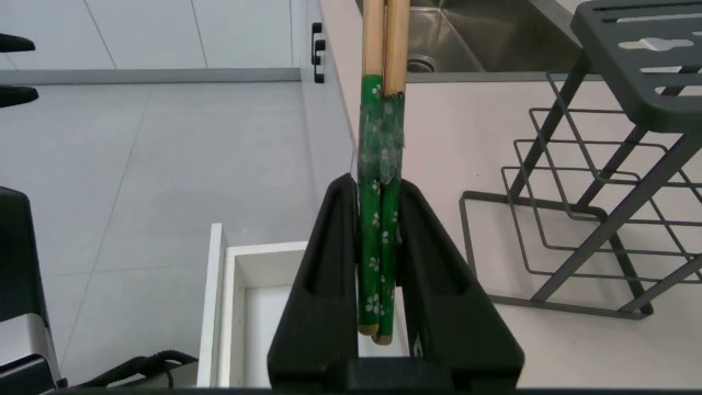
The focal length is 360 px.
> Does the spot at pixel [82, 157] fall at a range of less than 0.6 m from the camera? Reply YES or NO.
NO
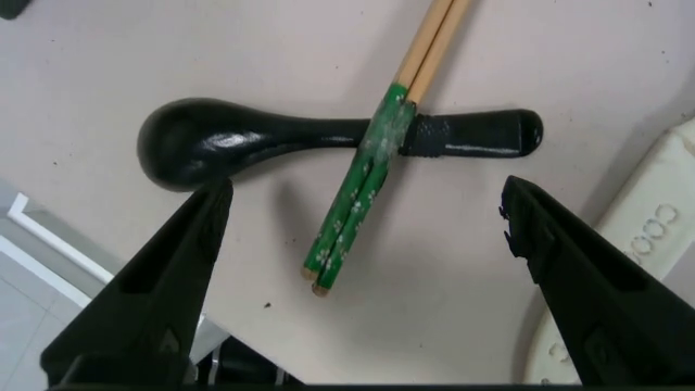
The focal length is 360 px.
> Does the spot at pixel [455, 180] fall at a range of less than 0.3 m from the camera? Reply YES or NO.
YES
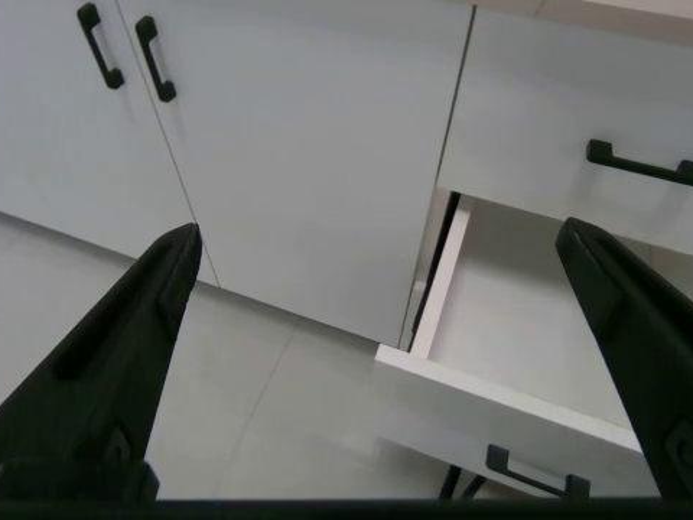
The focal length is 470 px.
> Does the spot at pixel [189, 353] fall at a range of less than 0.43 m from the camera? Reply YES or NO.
NO
